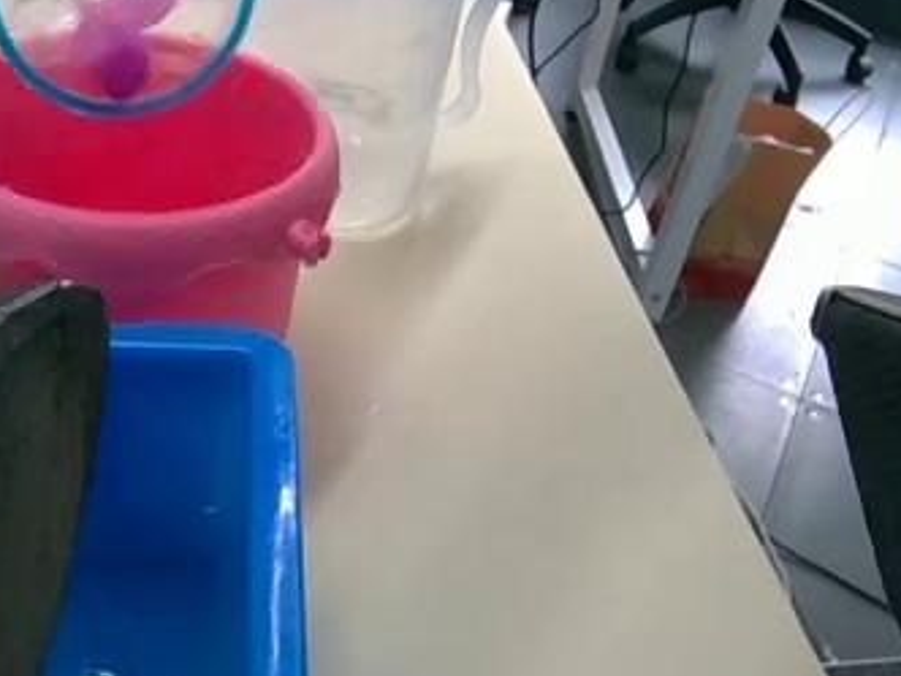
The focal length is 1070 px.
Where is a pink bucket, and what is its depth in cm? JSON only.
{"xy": [177, 242], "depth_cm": 25.0}
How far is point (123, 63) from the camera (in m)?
0.272
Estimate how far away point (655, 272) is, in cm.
146.3
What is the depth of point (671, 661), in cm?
28.6
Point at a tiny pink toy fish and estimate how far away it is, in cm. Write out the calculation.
Location: (112, 44)
Opposite edges: (79, 15), (145, 40)
Apparent size = sqrt((145 - 79)^2 + (40 - 15)^2) = 71 px
True size: about 1.7 cm
Distance = focal length * true size / apparent size = 1070 * 1.7 / 71 = 25.6 cm
